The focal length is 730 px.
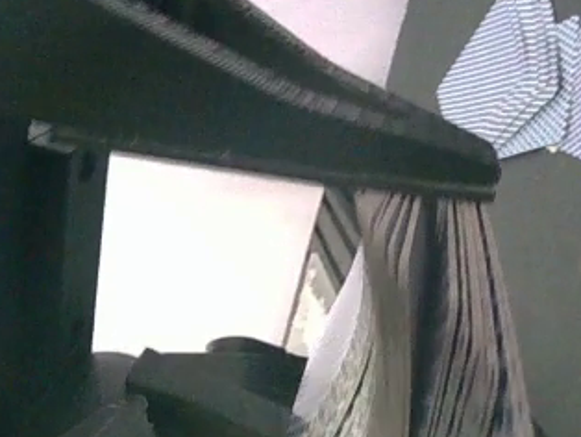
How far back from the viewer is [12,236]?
0.416 feet

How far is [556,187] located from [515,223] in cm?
3.6

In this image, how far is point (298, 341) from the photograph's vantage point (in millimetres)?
677

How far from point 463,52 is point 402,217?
35.0 centimetres

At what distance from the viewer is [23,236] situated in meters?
0.131

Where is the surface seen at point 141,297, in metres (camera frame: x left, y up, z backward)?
(0.136, -0.073, -0.698)

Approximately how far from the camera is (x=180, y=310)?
710 mm

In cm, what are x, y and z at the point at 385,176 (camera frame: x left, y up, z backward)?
(-1.3, 0.6, -9.7)

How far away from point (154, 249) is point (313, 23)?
0.249 meters

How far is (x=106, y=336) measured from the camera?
70.7cm

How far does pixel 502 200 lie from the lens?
36.5 cm

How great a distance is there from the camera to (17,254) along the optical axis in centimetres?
13.0

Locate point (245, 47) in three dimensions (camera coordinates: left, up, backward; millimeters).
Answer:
(7, 29, -125)

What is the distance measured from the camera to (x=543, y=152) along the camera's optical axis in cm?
33.4

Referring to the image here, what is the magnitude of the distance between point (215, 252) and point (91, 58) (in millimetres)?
610

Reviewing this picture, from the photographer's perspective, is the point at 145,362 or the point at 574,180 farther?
the point at 574,180

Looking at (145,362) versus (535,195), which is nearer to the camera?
(145,362)

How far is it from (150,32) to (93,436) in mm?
46

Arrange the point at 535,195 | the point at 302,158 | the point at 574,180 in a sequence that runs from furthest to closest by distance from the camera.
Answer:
the point at 535,195, the point at 574,180, the point at 302,158

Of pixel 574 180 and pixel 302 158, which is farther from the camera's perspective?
pixel 574 180

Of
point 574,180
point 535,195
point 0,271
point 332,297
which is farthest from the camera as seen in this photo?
point 332,297

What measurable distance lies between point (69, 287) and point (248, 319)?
0.587 metres

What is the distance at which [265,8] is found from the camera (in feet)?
1.962
